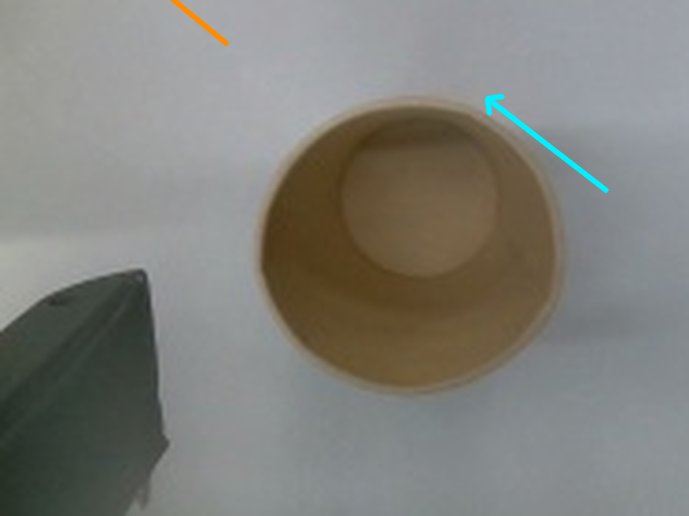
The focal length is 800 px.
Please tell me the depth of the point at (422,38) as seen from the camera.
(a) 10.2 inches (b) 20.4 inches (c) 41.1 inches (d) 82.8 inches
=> a
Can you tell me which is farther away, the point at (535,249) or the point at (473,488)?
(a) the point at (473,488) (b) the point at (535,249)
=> a
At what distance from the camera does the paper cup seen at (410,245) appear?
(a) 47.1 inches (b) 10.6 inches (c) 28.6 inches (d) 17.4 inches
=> b
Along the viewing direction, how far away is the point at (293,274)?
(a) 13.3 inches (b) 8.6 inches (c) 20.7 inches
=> b
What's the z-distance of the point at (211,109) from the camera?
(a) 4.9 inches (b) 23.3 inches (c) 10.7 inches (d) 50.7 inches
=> c
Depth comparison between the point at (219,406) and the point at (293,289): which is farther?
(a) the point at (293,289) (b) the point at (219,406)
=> b
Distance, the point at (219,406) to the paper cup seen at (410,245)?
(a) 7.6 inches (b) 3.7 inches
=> b
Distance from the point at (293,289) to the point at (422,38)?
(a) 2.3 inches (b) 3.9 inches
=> b
